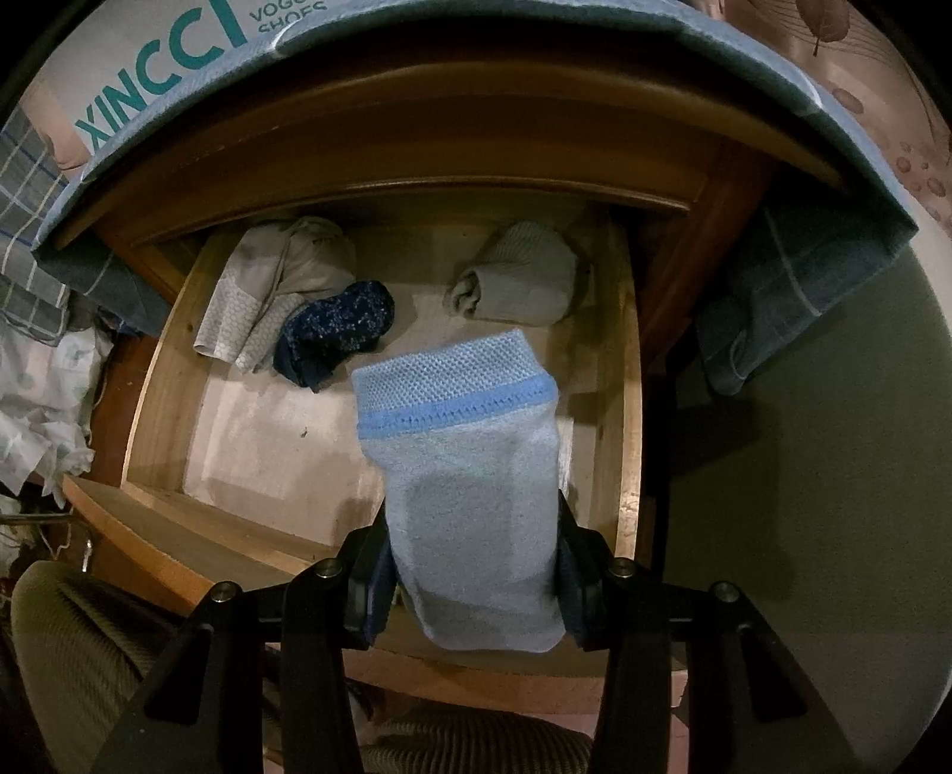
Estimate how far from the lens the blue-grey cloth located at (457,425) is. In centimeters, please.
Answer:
~8.4 centimeters.
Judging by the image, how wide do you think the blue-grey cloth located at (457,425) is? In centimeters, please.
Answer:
~4.5 centimeters.
